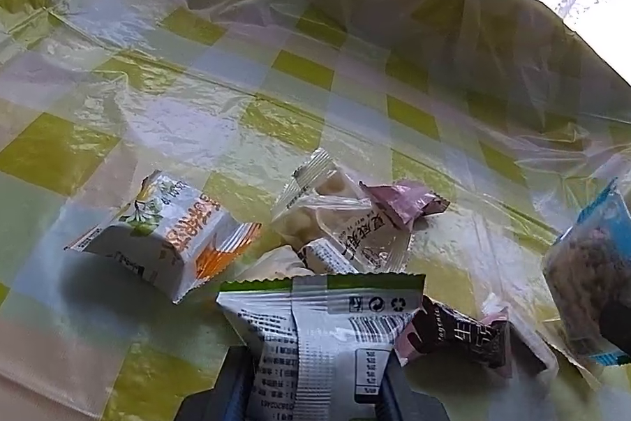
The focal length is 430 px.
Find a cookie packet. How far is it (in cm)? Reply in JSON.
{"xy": [171, 236], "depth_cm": 15.3}
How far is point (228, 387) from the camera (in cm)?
9.4
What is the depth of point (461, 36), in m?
0.458
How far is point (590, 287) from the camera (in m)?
0.181
